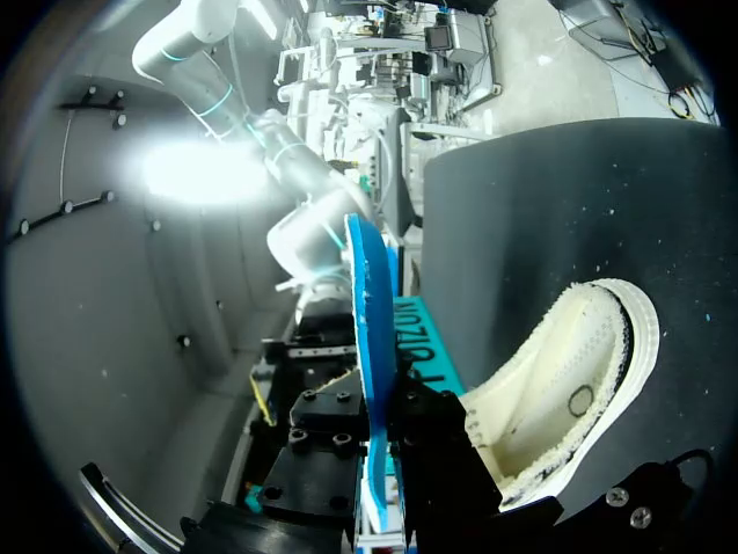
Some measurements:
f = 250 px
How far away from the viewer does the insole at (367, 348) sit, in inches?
3.3 inches

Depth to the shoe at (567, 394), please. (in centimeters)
12.4 centimeters

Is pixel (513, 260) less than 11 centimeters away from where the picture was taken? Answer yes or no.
no

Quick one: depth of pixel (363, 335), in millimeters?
83 millimeters

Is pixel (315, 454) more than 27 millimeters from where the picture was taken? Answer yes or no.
yes

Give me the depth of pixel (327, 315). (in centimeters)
26.3 centimeters

